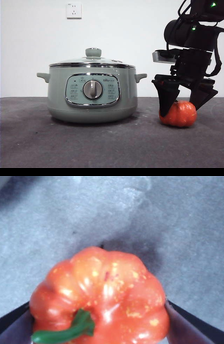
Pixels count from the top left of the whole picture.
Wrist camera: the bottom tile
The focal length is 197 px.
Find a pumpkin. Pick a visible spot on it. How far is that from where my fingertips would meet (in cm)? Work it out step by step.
Where the fingertips would meet: at (100, 303), depth ~ 13.4 cm
Pumpkin: at (101, 297), depth ~ 10.1 cm
Ahead = object depth - fingertip depth = 10.1 - 13.4 = -3.3 cm
Right of the fingertips ~ 0.1 cm
Down from the fingertips ~ -1.0 cm
Straight-line distance = sqrt(ahead**2 + right**2 + down**2) = sqrt((-3.3)**2 + 0.1**2 + (-1.0)**2) = 3.4 cm
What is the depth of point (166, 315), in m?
0.108
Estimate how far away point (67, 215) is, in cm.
15.5
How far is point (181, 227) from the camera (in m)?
0.152
